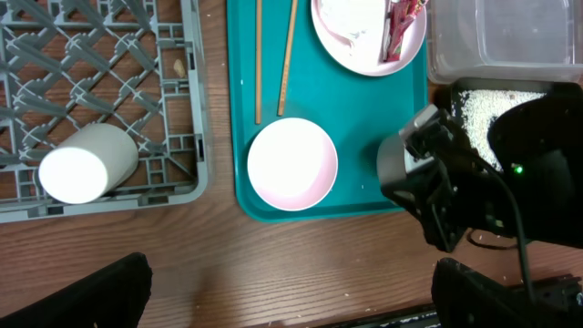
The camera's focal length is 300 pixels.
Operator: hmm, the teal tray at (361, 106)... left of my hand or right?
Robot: right
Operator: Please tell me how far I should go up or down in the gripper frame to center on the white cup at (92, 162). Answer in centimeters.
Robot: 4.6 centimeters down
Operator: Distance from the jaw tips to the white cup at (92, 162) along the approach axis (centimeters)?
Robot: about 17.4 centimeters
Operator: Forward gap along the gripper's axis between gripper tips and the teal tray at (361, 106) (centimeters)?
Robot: about 37.5 centimeters
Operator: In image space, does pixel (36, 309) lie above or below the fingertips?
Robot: below
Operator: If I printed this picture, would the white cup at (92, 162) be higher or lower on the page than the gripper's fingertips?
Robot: higher
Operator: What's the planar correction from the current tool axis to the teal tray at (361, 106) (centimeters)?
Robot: 10.5 centimeters to the right / 4.7 centimeters down
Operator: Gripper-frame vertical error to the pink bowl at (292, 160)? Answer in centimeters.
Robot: 10.4 centimeters down
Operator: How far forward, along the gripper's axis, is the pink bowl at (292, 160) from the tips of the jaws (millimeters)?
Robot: about 302 millimeters
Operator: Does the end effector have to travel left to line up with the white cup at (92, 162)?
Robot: yes
